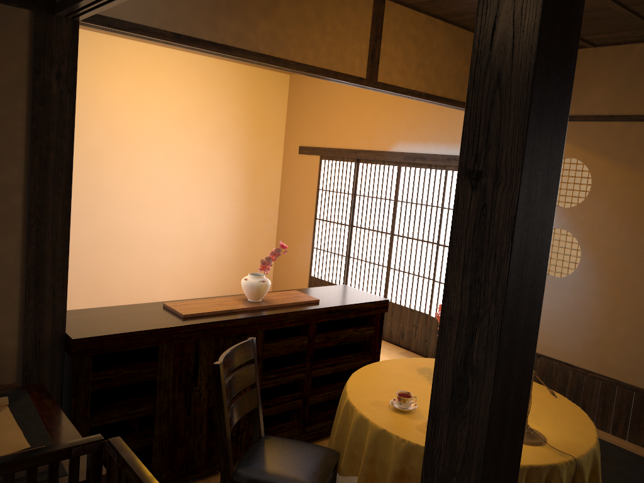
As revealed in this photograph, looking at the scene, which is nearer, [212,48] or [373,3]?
[212,48]

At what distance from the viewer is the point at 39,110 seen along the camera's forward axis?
2490mm

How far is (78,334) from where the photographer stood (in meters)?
2.70

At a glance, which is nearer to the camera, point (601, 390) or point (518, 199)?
point (518, 199)

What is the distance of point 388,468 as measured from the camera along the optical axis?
259 centimetres

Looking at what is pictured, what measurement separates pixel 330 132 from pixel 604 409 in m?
4.23

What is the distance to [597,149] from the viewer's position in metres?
4.48

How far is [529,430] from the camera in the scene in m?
2.66

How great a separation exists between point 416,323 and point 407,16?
328 cm

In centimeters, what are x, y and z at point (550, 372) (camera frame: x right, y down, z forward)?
(196, 126, 477)

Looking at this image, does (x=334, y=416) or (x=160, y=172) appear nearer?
(x=334, y=416)

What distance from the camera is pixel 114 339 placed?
2758mm

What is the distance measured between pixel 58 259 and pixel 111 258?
3.93 m

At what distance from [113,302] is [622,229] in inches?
208

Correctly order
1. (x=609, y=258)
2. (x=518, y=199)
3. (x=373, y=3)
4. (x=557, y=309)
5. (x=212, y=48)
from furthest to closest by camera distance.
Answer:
1. (x=557, y=309)
2. (x=609, y=258)
3. (x=373, y=3)
4. (x=212, y=48)
5. (x=518, y=199)

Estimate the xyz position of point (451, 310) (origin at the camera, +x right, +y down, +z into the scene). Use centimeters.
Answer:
(20, 13, 84)

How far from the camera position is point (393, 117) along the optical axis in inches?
242

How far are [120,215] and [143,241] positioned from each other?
429 millimetres

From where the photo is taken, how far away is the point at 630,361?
4.29 m

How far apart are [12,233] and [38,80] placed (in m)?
0.69

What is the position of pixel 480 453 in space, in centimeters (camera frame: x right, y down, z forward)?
(23, 33, 80)

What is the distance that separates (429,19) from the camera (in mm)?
4052

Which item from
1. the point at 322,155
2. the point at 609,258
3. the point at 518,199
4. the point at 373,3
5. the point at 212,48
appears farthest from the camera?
the point at 322,155
